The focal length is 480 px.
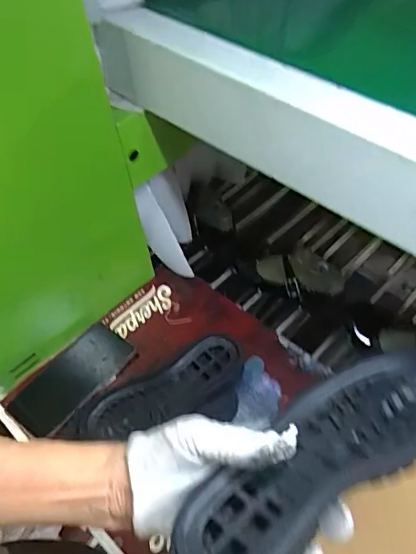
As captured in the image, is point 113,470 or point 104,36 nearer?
point 113,470

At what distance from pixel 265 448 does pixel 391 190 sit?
0.21 m

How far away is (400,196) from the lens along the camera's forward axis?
356 mm

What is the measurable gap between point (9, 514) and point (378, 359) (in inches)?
10.62

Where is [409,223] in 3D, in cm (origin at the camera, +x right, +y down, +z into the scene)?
(15.1, -3.9, 36.6)

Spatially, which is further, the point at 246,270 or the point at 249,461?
the point at 246,270

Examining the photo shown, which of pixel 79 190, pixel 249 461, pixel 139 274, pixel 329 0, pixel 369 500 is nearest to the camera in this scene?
pixel 249 461

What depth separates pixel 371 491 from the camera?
0.51 meters

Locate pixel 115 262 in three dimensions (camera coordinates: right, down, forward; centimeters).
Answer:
(-13.3, -2.0, 69.3)

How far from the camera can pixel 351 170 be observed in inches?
15.00

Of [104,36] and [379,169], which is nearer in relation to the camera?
[379,169]

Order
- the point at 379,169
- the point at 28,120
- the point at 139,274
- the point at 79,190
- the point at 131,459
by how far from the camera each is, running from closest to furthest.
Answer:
the point at 131,459 → the point at 379,169 → the point at 28,120 → the point at 79,190 → the point at 139,274

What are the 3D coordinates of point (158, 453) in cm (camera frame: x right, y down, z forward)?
(-3.1, 11.1, 29.5)

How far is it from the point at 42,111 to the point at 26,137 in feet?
0.16

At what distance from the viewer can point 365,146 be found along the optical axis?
35.4 cm

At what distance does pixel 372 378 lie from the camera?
326 millimetres

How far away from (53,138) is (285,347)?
1.256 ft

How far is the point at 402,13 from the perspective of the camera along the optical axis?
102.2 cm

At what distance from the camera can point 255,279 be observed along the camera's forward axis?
0.82 meters

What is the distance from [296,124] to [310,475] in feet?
0.87

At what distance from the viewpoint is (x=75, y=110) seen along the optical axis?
53.2 cm

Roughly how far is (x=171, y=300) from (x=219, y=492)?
442mm

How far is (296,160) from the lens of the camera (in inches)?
16.61
